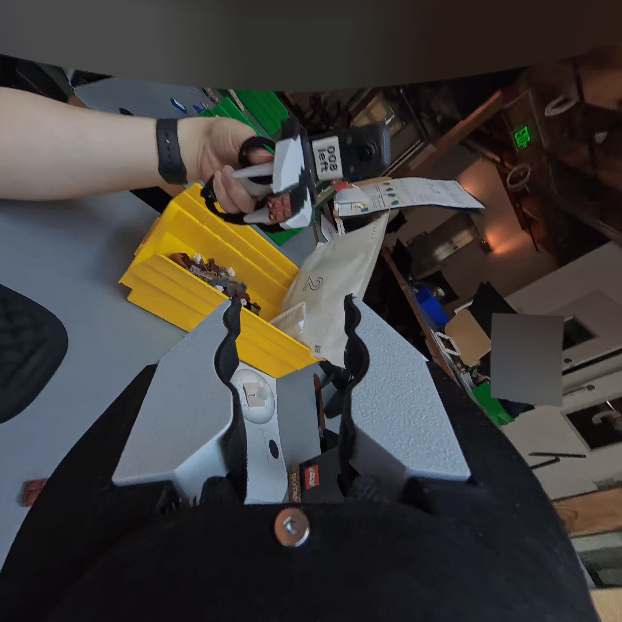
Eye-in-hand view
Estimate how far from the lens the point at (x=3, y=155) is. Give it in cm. 26.8 centimetres
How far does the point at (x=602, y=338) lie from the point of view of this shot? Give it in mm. 3783 millimetres
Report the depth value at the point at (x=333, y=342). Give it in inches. 16.7 inches
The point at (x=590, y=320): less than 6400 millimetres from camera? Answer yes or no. Yes
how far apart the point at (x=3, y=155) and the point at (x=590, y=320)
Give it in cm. 541.7 centimetres
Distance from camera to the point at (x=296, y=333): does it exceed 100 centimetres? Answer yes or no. No
